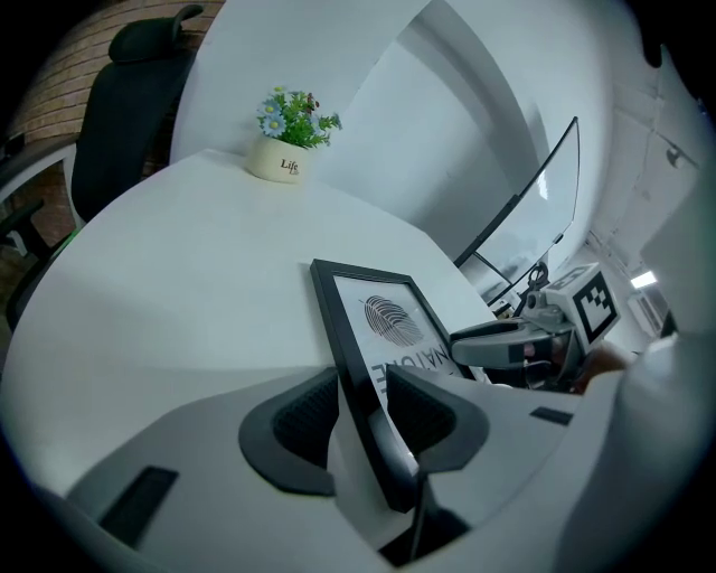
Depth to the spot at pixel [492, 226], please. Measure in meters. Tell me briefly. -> Approximately 0.628 m.
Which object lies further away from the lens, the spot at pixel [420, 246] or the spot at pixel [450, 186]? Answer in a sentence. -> The spot at pixel [450, 186] is farther.
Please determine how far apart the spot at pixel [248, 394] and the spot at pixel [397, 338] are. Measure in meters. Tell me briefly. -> Just about 0.116 m.
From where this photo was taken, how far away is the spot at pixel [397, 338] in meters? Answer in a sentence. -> It's 0.141 m away.
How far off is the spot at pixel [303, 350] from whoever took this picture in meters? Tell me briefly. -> Maybe 0.111 m.
